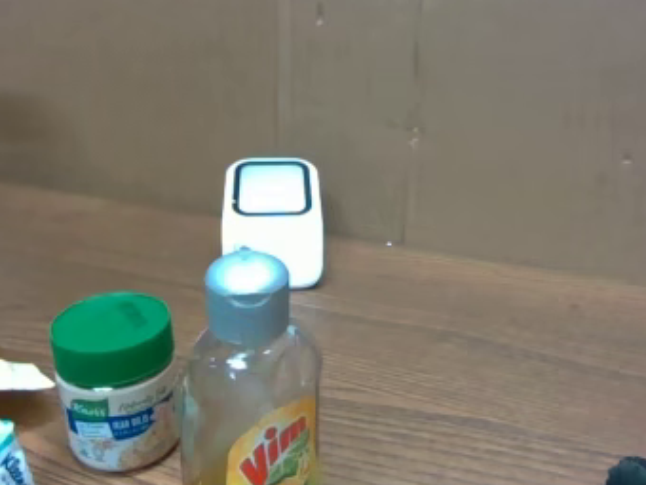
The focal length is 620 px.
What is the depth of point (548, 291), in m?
0.560
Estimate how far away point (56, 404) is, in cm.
40.9
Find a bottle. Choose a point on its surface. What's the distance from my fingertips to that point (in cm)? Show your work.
Where the fingertips would meet: pixel (308, 484), depth ≈ 9.5 cm
Bottle: pixel (249, 406), depth ≈ 22.9 cm
Forward = object depth − fingertip depth = 22.9 − 9.5 = 13.4 cm
Right of the fingertips ≈ -2.2 cm
Down from the fingertips ≈ 2.0 cm
Distance = √(forward² + right² + down²) = √(13.4² + (-2.2)² + 2.0²) = 13.7 cm
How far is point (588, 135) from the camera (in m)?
0.543
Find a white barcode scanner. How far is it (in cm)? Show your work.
Location: (270, 194)
Edge pixels: (223, 223), (322, 223)
Apparent span = 322 − 223 = 99 px
Actual span ≈ 8.8 cm
Depth = focal length × actual span ÷ apparent span = 620 × 8.8 ÷ 99 = 55.1 cm
